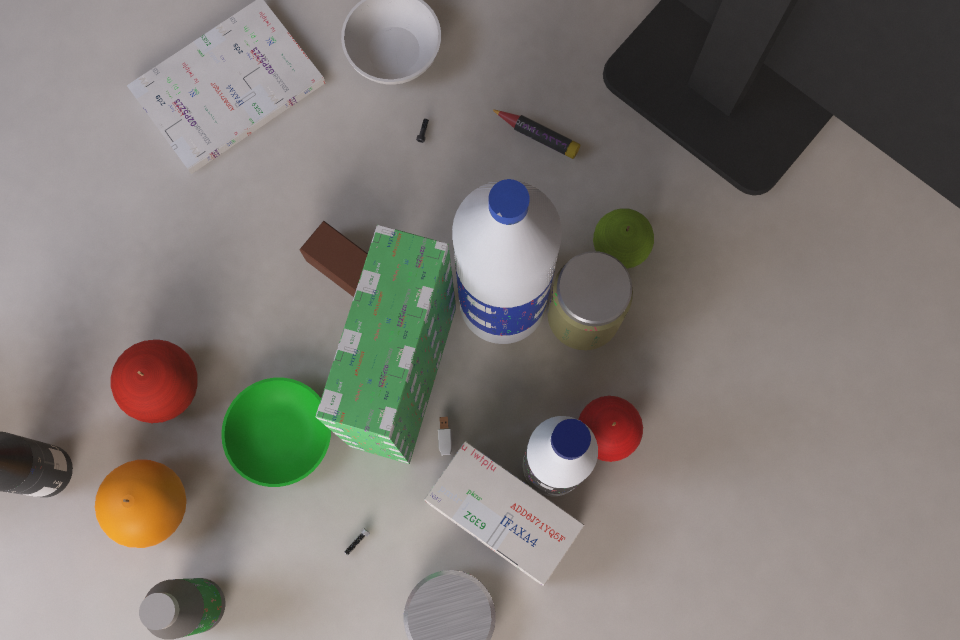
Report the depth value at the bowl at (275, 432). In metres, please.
1.043 m.

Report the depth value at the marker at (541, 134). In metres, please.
1.098 m.

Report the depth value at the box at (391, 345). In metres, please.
0.838 m.

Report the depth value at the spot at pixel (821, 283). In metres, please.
1.078 m.

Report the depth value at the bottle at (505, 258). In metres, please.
0.817 m.

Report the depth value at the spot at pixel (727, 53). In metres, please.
1.013 m.

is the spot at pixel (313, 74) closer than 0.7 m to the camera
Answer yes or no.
No.

